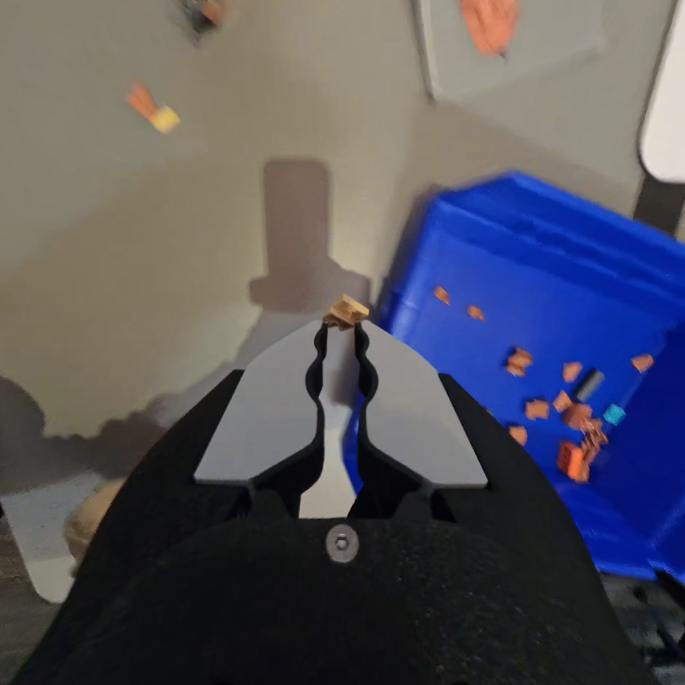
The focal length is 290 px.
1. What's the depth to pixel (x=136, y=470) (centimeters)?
6.5
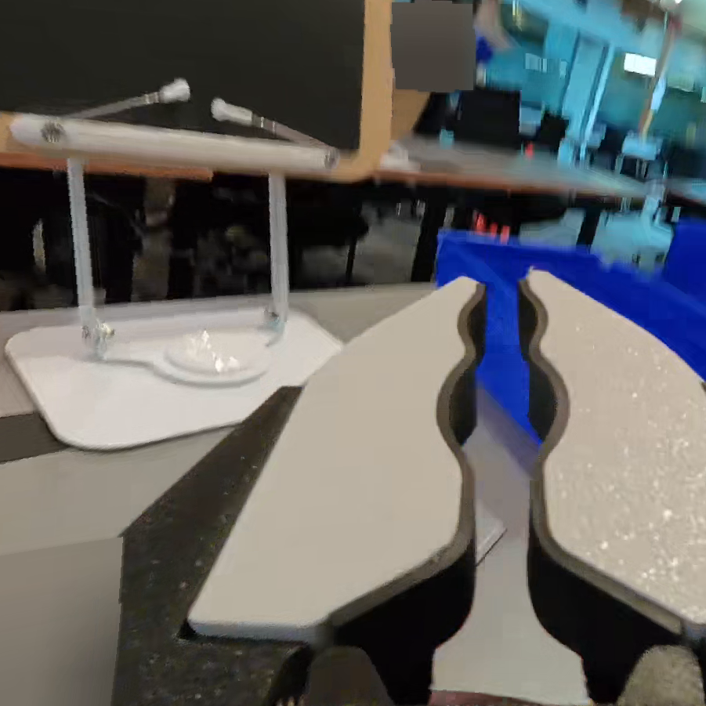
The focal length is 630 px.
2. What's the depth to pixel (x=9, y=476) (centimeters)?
39.2
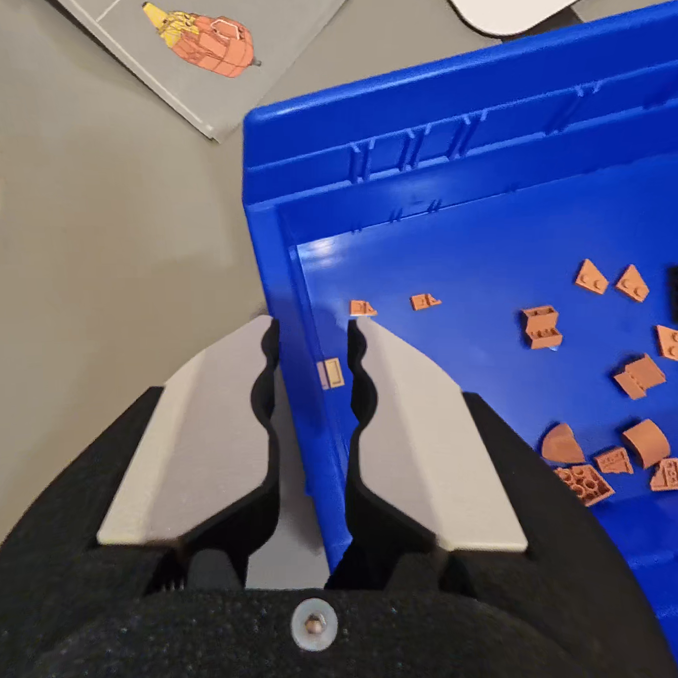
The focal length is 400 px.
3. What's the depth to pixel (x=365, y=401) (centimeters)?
10.0
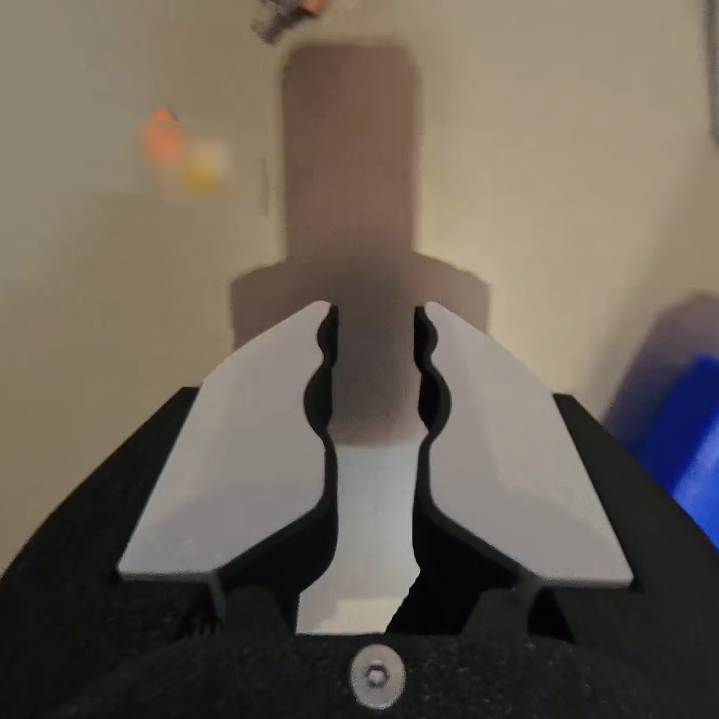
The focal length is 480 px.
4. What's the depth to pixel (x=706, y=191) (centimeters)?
17.0
